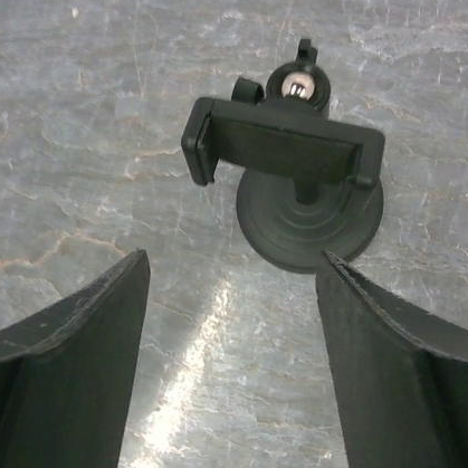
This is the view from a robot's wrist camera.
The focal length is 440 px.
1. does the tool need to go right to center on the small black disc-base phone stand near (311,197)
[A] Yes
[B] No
A
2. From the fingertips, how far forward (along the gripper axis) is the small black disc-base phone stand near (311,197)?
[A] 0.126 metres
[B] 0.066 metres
A
